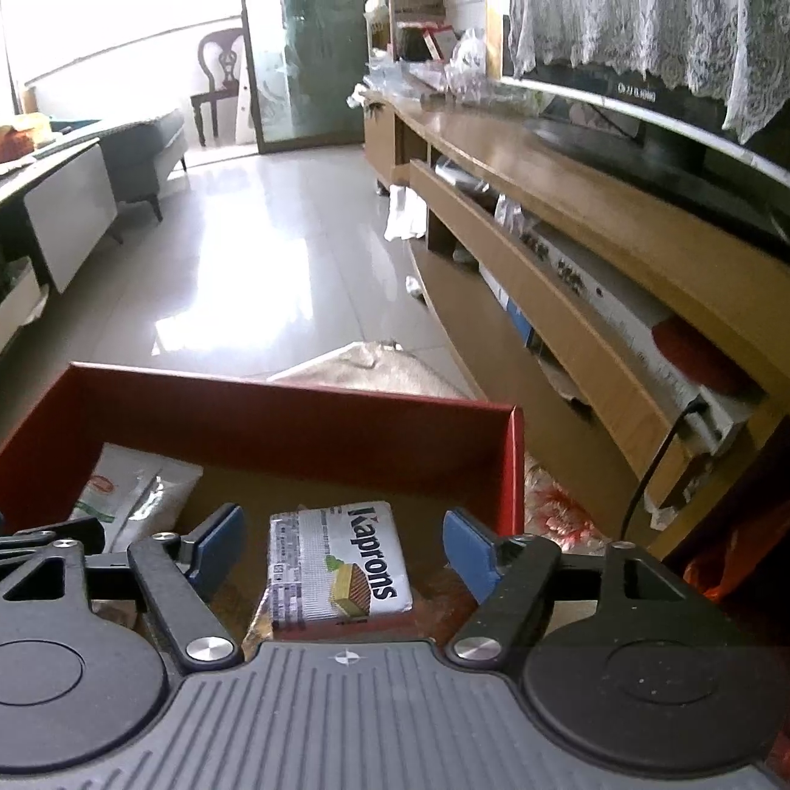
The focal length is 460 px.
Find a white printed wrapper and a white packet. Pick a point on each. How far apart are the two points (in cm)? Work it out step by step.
White printed wrapper: at (335, 561), depth ~ 17.8 cm
White packet: at (136, 492), depth ~ 22.2 cm
Difference across the image ~ 11.0 cm
Depth difference = 22.2 - 17.8 = 4.4 cm
Total distance = sqrt(difference across the image**2 + depth difference**2) = sqrt(11.0**2 + 4.4**2) = 11.8 cm
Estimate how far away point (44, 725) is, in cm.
3.4
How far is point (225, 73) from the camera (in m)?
2.583
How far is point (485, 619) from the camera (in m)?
0.064
